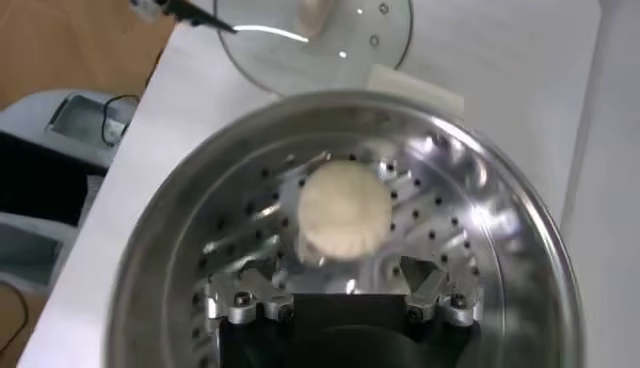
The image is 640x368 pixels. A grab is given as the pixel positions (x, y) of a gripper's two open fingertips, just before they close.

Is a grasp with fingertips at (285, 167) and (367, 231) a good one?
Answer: No

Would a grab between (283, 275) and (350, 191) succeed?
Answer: No

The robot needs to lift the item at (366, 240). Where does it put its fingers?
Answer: [[320, 161], [367, 262]]

